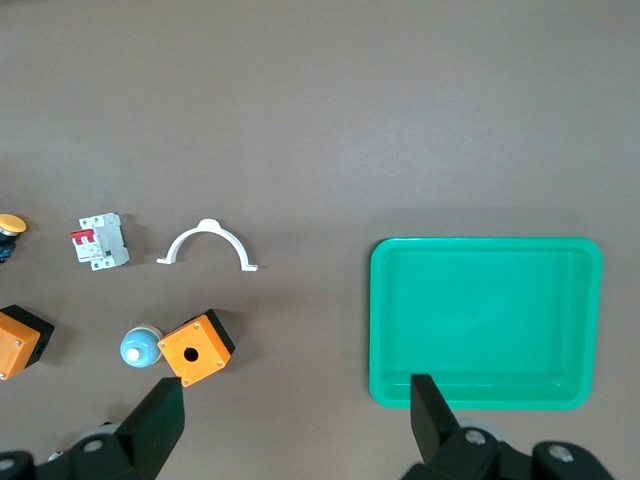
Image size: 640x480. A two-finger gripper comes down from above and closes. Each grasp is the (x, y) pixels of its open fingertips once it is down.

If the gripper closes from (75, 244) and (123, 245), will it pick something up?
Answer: Yes

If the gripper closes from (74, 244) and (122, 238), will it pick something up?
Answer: Yes

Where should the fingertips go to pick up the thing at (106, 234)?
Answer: [[80, 263], [127, 250]]

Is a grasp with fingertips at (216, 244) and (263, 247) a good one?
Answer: Yes

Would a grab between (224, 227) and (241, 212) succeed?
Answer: No

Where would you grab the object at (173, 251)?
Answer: [[210, 237], [211, 213]]

